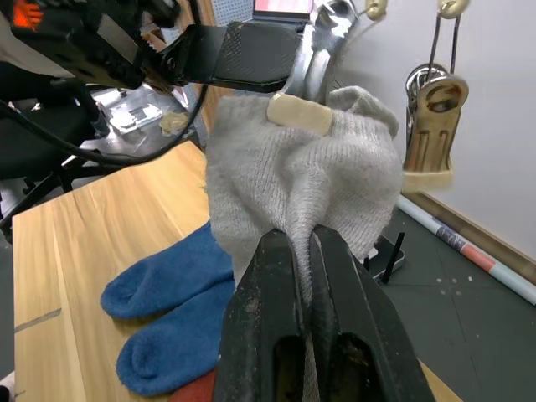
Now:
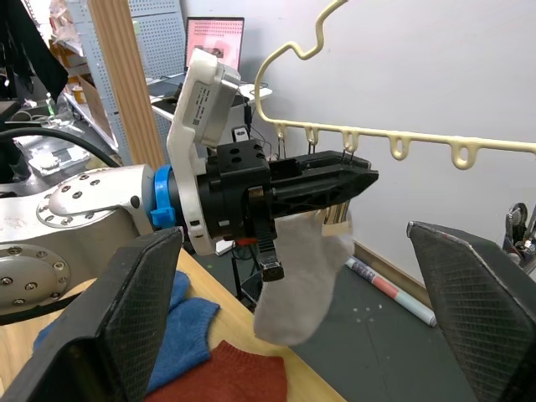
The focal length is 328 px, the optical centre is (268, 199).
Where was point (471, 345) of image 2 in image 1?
on the gripper
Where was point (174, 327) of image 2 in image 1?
hidden
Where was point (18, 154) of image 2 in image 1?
[98, 112]
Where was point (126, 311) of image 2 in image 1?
on the gripper
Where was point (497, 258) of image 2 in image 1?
on the gripper
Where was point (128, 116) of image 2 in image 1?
hidden
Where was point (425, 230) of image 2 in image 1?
on the gripper
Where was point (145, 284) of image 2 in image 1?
on the gripper
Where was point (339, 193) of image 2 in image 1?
moved
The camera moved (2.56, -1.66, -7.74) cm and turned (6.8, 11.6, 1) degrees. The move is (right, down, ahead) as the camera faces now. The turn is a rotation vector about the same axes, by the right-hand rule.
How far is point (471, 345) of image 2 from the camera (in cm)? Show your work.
Same point in image 1: it moves with the camera, so can't triangulate
Estimated depth ≈ 7.5 cm
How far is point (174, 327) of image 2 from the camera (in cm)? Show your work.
Same point in image 1: hidden, so can't triangulate
Estimated depth ≈ 36.1 cm
